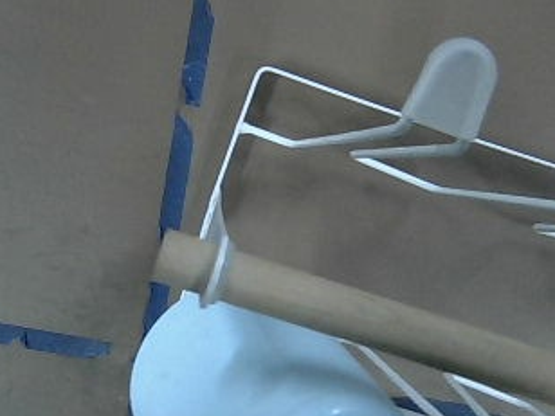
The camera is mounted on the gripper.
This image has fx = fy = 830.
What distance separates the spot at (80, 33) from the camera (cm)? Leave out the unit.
36.9
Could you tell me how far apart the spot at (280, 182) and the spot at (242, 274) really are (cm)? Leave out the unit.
17.6
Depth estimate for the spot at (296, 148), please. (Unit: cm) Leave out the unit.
37.6
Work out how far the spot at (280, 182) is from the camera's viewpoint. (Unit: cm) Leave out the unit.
37.7
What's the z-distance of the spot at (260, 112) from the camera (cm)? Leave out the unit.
37.4
